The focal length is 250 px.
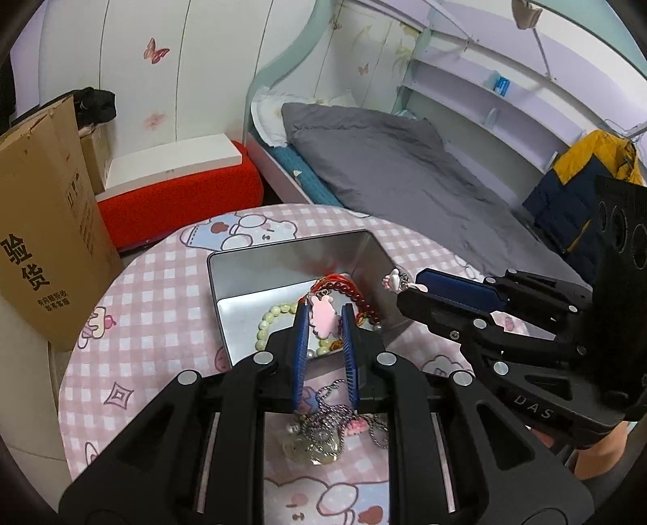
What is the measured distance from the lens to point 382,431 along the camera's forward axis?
0.162m

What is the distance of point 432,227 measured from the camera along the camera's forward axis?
2.515ft

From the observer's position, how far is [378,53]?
1.226 metres

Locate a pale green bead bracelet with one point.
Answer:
(269, 319)

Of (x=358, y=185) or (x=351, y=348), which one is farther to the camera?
(x=358, y=185)

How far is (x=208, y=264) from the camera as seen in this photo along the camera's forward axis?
0.527 feet

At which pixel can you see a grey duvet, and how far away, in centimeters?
(404, 174), 96.5 centimeters

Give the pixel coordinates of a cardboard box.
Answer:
(45,242)

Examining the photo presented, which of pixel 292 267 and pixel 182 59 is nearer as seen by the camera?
pixel 292 267

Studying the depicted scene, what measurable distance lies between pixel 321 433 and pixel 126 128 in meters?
1.337

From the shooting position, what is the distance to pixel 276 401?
0.065m

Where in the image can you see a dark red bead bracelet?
[364, 303]

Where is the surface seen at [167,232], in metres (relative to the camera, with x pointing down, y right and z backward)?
(-0.074, -0.711, -0.965)

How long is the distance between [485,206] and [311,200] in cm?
78.2

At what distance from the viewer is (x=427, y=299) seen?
0.400 ft

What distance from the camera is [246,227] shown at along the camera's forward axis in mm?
278

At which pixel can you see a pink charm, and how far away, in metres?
[324,321], 0.124 metres

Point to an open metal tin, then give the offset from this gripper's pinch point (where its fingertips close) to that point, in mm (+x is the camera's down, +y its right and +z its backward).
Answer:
(283, 259), offset (-26, -34, -75)

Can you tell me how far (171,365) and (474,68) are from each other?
1890mm

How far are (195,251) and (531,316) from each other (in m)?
0.299

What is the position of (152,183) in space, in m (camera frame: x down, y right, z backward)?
(-0.265, -0.703, -0.819)

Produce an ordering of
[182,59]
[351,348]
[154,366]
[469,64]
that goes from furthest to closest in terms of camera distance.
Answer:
1. [469,64]
2. [182,59]
3. [154,366]
4. [351,348]

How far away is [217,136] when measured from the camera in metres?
1.116
